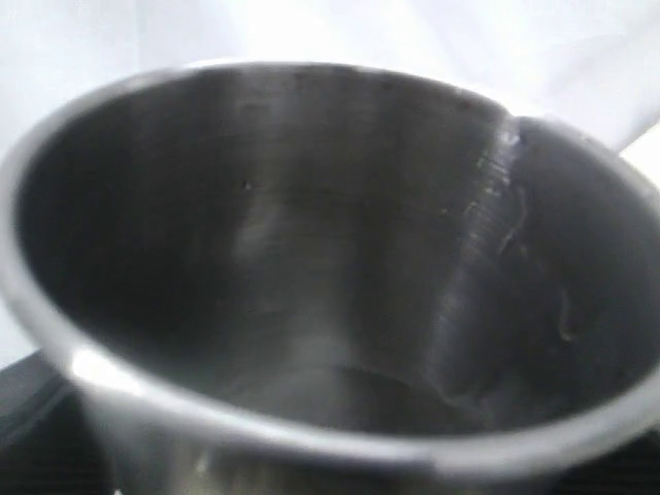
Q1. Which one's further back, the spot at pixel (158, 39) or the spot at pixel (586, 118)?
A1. the spot at pixel (586, 118)

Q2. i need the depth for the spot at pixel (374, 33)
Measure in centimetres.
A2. 38.8 centimetres

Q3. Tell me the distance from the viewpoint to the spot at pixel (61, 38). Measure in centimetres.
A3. 29.2 centimetres

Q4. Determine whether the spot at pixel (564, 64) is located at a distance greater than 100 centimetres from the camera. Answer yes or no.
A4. no

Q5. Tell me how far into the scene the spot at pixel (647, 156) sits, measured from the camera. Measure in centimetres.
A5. 51.8 centimetres

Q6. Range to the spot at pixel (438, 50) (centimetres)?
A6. 41.8 centimetres

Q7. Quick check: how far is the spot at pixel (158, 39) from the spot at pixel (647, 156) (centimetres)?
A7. 47.4 centimetres

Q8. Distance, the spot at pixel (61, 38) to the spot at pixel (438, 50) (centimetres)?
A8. 27.6 centimetres

